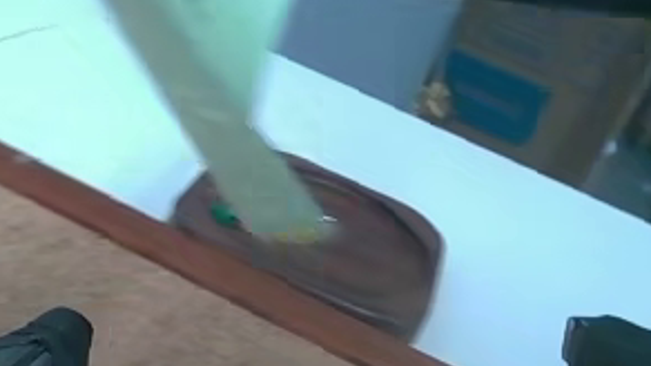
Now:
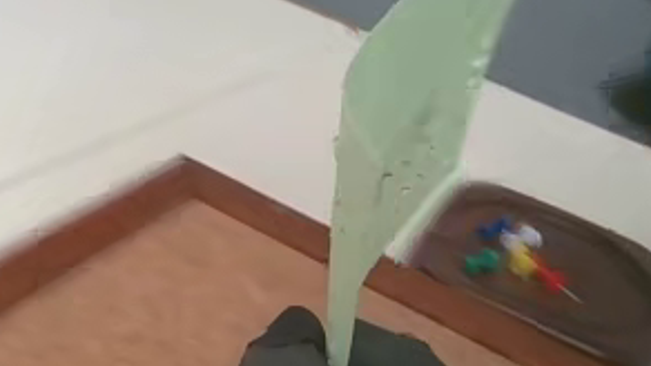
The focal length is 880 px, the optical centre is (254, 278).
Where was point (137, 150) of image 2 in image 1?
out of view
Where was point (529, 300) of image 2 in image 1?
[295, 261]
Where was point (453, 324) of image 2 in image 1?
[209, 283]
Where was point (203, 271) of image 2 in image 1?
out of view
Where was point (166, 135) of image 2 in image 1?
out of view
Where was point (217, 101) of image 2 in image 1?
out of view
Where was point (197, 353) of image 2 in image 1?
out of view
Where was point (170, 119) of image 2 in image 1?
out of view
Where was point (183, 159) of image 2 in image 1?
out of view
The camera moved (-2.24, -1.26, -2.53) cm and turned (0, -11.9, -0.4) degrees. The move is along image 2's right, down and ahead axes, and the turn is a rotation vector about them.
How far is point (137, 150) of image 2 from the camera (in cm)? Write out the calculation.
In image 1: out of view, so can't triangulate
Depth ≈ 34.3 cm
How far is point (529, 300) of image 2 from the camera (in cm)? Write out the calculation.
In image 1: (295, 261)
Lens distortion: small
Corrected for the turn = (295, 261) rotated by (0, 11.9, 0.4) degrees = (483, 261)
Parallax in x = 483 - 529 = -46 px
Pixels from centre = 483 - 254 = 229 px
Depth = (focal length · move right - pixels from centre · move ahead) / parallax = (880 · (-2.24) - 229 · (-2.53)) / (-46) = (-1971.2 - (-579.37)) / (-46) = -1391.83 / (-46) = 30.3 cm
